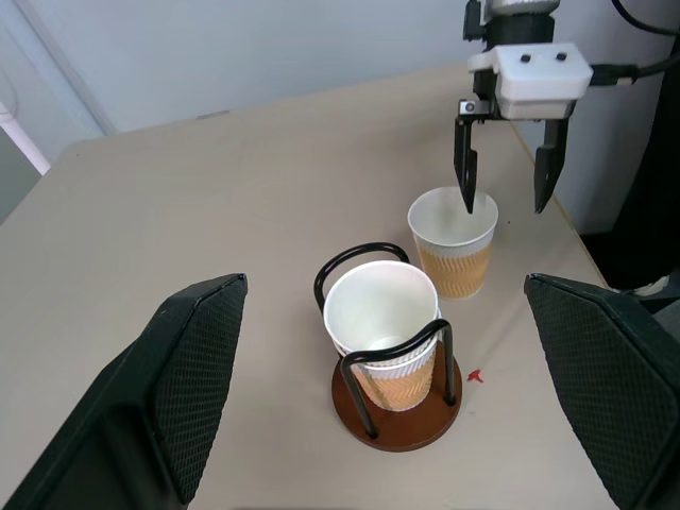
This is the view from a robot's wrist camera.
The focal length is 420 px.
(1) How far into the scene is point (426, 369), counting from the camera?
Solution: 0.277 m
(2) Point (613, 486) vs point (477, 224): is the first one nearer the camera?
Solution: yes
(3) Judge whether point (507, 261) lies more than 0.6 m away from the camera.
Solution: no
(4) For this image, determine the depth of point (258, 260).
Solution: 0.457 m
